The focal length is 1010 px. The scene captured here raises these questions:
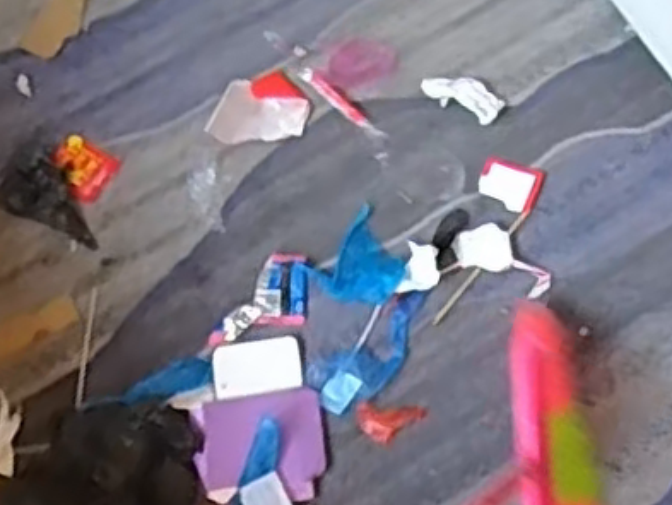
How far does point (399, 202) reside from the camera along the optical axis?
123.2 centimetres

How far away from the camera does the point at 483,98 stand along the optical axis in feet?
4.166

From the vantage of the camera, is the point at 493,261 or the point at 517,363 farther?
the point at 493,261

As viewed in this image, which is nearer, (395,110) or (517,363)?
(517,363)

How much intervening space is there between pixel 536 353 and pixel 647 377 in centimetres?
17.0

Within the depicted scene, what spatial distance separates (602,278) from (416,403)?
27.2 cm

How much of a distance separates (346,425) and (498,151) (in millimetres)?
383

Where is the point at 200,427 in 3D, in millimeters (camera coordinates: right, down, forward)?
(-148, 196, 1173)

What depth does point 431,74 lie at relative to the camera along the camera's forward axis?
4.227 feet

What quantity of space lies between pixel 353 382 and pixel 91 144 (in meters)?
0.443

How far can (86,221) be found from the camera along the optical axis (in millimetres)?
1284

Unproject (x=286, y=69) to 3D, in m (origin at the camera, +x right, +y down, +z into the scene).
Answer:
(-0.060, -0.232, 1.308)

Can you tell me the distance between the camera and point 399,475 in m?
1.154

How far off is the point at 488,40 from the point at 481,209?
24.2cm

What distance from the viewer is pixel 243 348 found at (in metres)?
1.206

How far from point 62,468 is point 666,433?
687 mm

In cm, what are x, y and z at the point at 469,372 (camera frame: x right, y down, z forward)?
(15.6, 14.0, 116.8)

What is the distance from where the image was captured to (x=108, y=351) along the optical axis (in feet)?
4.030

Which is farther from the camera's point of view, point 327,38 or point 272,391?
point 327,38

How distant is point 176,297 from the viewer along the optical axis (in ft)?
4.056

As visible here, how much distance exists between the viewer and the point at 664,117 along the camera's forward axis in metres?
1.227
